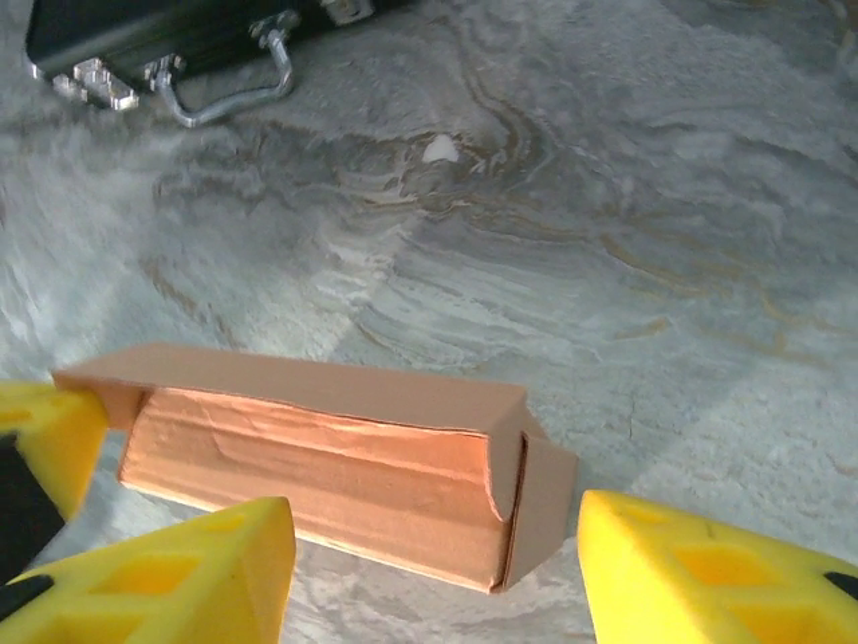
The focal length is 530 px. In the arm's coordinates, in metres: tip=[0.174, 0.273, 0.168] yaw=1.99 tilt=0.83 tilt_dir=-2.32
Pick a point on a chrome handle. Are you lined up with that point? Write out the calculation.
Chrome handle: at (224, 106)
Going straight down, the gripper lands at: (508, 508)
Error right in the image ~ -0.207 m
Error up in the image ~ 0.260 m
Image right, in the arm's axes = (cos(yaw), sin(yaw)) = (cos(1.99), sin(1.99)) = (-0.407, 0.913)
Image up, in the arm's axes = (-sin(yaw), cos(yaw)) = (-0.913, -0.407)
Move = error right * image right + error up * image up = -0.207 * (-0.407, 0.913) + 0.260 * (-0.913, -0.407) = (-0.153, -0.295) m
Goal = tip + move = (0.174, 0.273) + (-0.153, -0.295) = (0.021, -0.022) m
Distance to move = sqrt((-0.153)**2 + (-0.295)**2) = 0.332 m
Lined up (within 0.02 m)? 0.332 >= 0.02, so no
